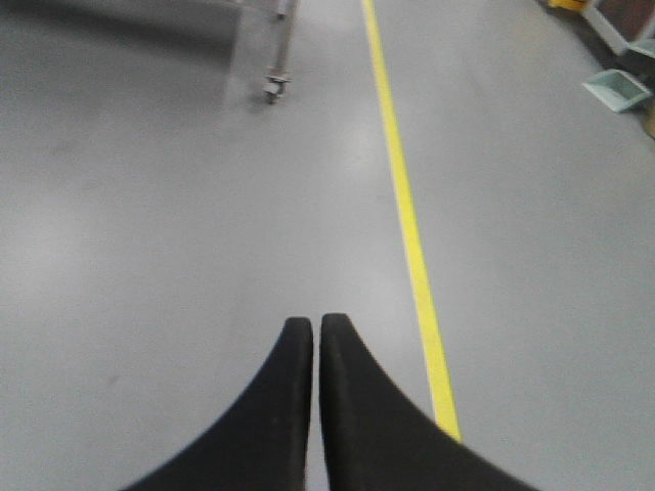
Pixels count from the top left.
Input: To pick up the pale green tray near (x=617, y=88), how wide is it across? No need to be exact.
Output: approximately 1 foot
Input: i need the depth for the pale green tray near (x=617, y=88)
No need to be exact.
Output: approximately 9 feet
